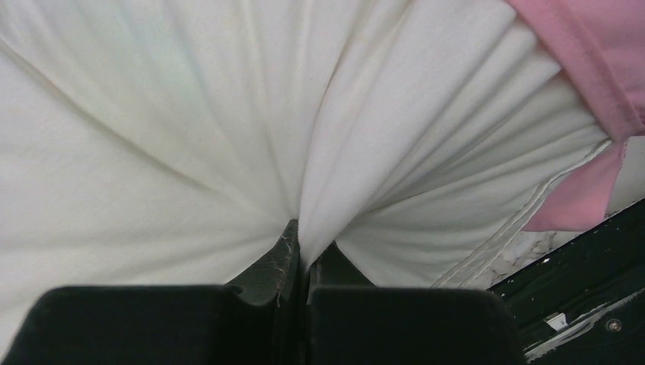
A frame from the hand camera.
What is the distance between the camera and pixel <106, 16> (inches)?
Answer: 6.8in
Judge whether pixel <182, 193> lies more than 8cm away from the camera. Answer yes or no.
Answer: yes
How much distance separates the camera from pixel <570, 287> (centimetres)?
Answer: 28.5cm
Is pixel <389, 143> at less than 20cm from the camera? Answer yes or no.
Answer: yes
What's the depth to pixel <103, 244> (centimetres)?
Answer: 18.8cm
